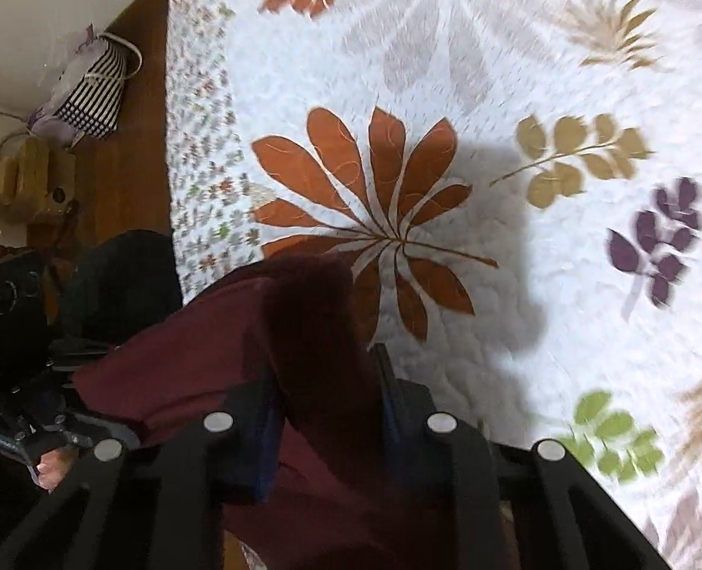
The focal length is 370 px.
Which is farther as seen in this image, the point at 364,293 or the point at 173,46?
the point at 173,46

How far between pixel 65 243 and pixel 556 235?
1850 mm

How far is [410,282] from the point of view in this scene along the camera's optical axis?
0.734 ft

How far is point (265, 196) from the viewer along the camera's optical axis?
9.99 inches

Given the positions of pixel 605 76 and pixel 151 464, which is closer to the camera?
pixel 151 464

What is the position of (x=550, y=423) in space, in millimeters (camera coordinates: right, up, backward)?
(130, -91, -199)

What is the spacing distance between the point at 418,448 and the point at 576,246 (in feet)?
0.571

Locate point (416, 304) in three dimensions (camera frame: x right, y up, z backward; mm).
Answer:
(41, -12, -223)

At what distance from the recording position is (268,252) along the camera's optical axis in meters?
0.255

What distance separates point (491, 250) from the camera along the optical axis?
206mm

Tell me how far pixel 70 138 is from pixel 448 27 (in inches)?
71.60

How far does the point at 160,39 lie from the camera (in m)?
1.059

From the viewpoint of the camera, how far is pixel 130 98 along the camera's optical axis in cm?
112.7

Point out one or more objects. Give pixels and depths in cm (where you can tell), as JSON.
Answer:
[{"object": "bedspread", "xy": [507, 84], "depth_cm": 19.2}, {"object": "pants", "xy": [209, 352]}]

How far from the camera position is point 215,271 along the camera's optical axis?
28.1 cm

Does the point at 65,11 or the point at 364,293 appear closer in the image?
the point at 364,293

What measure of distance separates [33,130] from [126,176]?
660 millimetres

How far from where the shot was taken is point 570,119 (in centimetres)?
17.9
